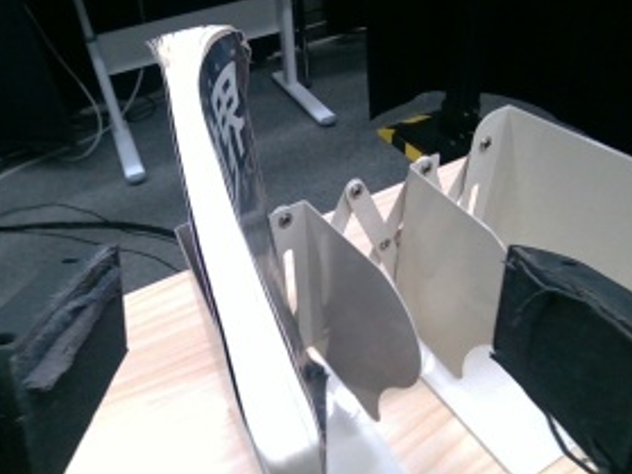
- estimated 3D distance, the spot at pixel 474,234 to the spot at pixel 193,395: 231mm
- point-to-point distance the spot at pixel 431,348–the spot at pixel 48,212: 1616mm
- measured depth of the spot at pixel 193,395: 359mm
